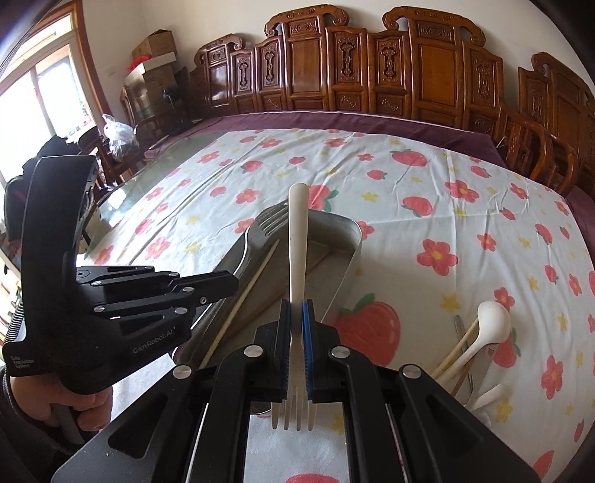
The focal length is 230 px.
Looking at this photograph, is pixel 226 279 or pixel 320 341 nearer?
pixel 320 341

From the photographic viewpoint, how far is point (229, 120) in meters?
1.25

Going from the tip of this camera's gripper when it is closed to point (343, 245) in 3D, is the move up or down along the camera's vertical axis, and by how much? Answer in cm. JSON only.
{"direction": "up", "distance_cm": 4.3}

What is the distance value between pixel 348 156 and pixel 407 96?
0.80m

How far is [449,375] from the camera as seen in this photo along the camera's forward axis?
0.16m

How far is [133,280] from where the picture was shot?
13.3cm

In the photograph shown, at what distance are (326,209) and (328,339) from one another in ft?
0.88

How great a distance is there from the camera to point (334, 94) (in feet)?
3.29

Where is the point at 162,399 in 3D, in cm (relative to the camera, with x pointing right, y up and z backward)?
(-4.3, -4.8, -5.3)

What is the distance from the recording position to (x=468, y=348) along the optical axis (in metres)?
0.17

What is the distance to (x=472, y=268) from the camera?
8.91 inches

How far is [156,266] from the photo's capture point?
1.045 ft

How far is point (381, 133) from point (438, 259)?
718 mm

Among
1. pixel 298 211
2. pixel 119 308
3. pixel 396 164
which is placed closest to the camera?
pixel 119 308

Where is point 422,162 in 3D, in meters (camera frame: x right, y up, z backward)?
(0.259, 0.182, -0.395)

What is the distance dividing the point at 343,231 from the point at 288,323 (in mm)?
167

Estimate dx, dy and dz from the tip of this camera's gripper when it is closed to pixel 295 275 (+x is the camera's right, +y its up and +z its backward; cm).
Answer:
(-0.2, 2.2, -0.1)

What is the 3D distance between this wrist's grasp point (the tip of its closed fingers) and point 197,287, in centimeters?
7.4

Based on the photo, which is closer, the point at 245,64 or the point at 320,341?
the point at 320,341

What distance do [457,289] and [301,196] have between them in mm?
212

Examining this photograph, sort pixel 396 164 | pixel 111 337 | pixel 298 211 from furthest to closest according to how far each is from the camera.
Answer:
pixel 396 164 → pixel 298 211 → pixel 111 337

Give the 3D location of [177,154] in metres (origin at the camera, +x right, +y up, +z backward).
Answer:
(-0.419, 0.343, -0.683)

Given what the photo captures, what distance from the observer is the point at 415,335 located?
195 millimetres

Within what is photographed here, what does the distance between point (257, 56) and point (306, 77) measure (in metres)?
0.39

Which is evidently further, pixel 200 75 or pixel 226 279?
pixel 200 75

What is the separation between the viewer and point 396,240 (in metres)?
0.28

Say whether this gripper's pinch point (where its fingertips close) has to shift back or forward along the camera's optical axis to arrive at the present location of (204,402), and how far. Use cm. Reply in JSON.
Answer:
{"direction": "back", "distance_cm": 6.5}
